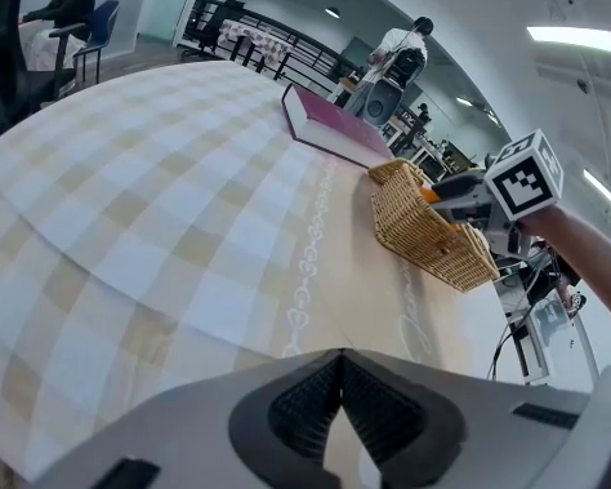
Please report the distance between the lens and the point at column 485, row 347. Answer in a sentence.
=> That's 266 mm.
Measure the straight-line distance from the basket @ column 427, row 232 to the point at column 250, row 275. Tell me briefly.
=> ~236 mm
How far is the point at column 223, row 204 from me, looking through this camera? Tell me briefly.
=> Roughly 184 mm.
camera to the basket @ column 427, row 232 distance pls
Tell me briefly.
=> About 241 mm from the camera.
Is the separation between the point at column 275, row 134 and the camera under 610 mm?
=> Yes
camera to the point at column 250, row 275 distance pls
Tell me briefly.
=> Looks like 157 mm.
